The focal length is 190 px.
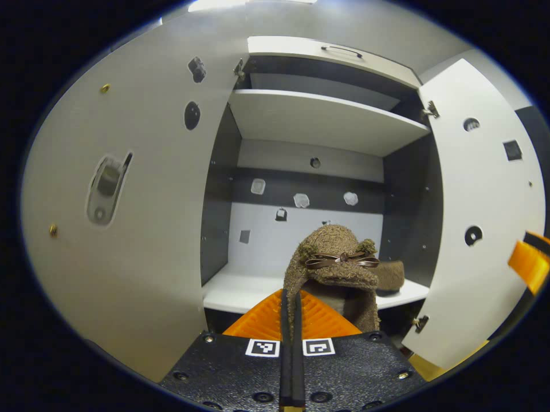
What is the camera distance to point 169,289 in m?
0.16

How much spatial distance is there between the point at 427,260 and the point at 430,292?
0.09m

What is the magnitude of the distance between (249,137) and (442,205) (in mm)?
545

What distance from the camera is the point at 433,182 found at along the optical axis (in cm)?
28.8

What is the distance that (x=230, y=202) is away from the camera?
502mm

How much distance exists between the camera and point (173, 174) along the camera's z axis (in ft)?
0.56

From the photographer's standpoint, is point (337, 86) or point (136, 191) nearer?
point (136, 191)

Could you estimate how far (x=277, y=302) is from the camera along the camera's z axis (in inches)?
4.42

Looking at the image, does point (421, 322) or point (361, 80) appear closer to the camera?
point (421, 322)

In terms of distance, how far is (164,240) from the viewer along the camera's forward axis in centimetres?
16.1

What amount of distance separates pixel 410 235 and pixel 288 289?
0.41m

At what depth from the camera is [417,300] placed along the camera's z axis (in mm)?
265

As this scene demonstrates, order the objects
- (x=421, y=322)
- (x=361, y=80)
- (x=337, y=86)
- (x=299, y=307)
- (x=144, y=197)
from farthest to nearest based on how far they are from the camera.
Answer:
(x=337, y=86) → (x=361, y=80) → (x=421, y=322) → (x=144, y=197) → (x=299, y=307)

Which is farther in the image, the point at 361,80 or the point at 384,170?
the point at 384,170

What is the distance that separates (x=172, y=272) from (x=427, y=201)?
0.49 metres

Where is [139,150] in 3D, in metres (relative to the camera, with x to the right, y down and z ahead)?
(-0.107, -0.049, 0.108)

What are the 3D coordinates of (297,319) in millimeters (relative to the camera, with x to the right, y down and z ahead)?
(11, 75, 87)

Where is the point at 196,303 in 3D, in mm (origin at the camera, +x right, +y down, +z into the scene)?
(-122, 165, 222)

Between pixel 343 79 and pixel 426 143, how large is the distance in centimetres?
28.7

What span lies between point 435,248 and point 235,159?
21.90 inches

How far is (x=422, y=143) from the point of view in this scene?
1.044ft

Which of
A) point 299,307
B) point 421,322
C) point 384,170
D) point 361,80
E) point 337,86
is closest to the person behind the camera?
point 299,307

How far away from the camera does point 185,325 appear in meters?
0.17
